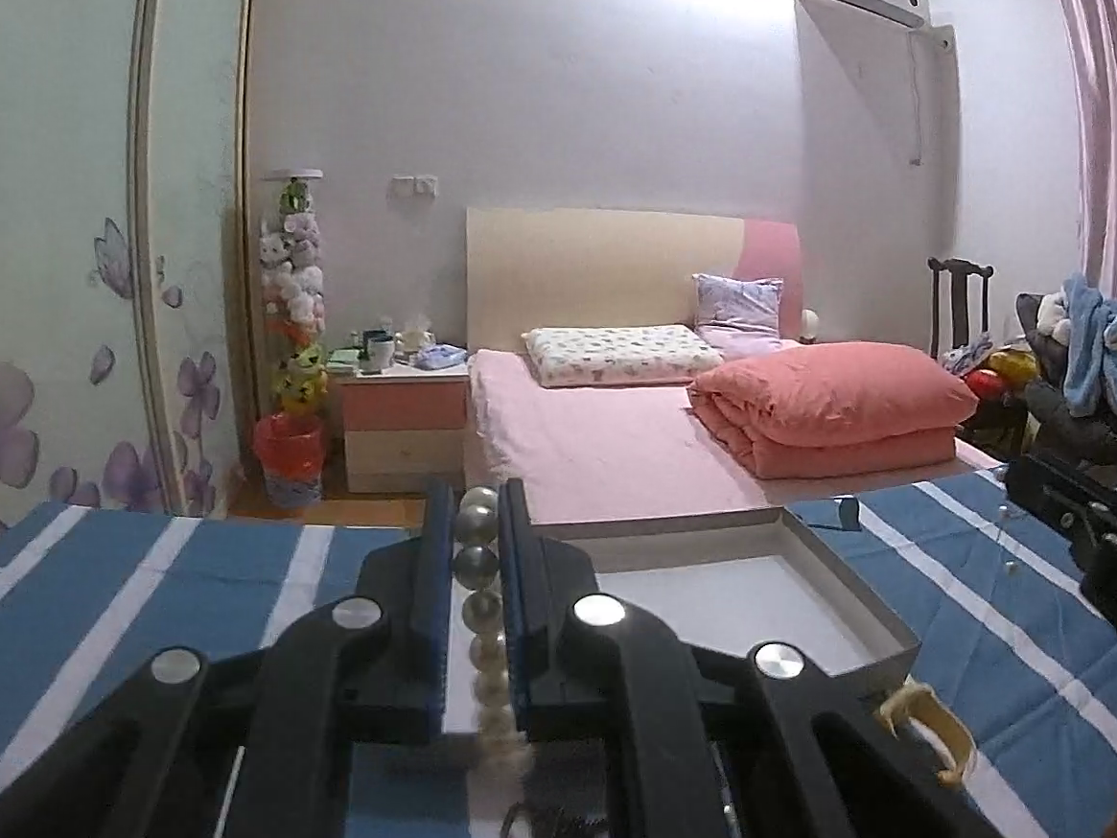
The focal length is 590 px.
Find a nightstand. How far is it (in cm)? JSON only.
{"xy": [406, 419], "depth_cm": 204.0}
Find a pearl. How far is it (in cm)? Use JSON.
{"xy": [475, 567], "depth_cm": 11.7}
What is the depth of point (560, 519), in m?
1.11
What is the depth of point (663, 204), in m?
2.30
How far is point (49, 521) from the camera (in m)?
0.45
